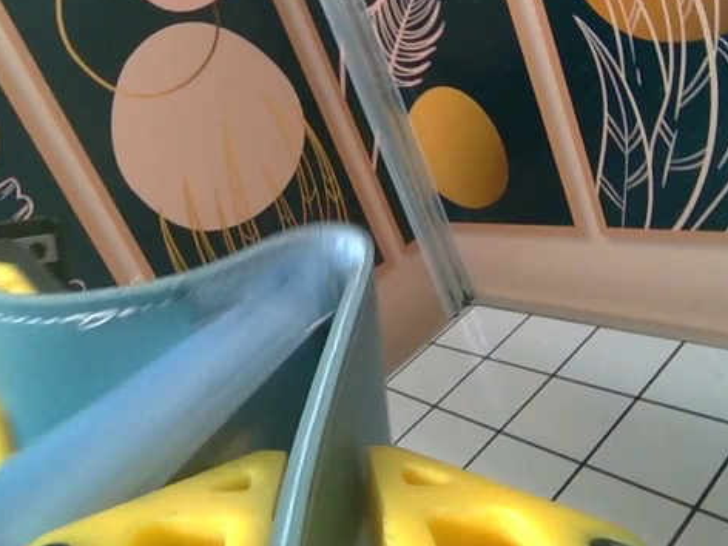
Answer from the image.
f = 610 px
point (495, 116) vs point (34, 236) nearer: point (34, 236)
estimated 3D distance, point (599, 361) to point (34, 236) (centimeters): 64.6
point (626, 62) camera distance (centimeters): 61.0
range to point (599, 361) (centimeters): 70.8
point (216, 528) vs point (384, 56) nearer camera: point (216, 528)
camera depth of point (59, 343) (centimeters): 9.5
